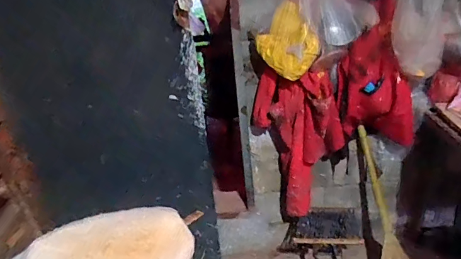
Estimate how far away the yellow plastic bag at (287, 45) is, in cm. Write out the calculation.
Edge pixels: (300, 7), (261, 58)
Physical size: about 24.8 cm
Apparent size = sqrt((300 - 261)^2 + (58 - 7)^2) = 64 px
Focal length: about 390 px
Distance = focal length * physical size / apparent size = 390 * 24.8 / 64 = 151.1 cm
